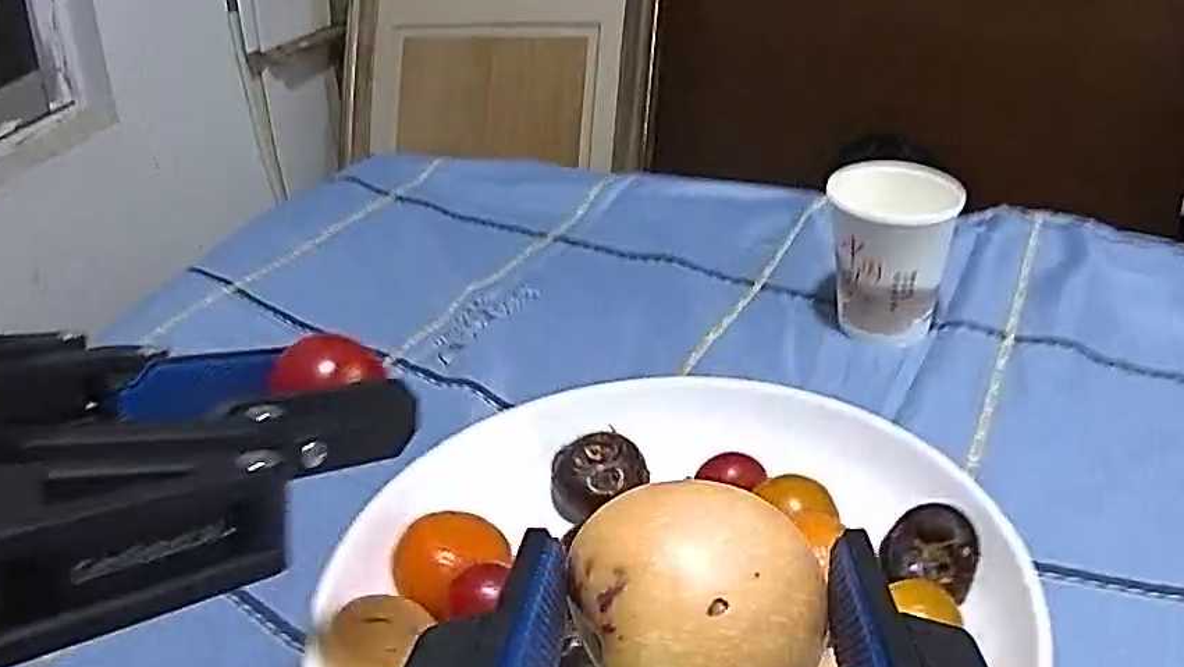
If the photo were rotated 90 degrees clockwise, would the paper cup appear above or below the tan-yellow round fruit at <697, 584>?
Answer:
below
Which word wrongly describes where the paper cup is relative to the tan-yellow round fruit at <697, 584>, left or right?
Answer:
left
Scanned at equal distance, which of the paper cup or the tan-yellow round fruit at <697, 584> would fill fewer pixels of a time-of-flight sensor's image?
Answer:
the tan-yellow round fruit
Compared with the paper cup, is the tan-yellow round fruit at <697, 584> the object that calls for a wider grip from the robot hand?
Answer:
no
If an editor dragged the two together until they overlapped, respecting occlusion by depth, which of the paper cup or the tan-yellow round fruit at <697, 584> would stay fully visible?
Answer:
the tan-yellow round fruit
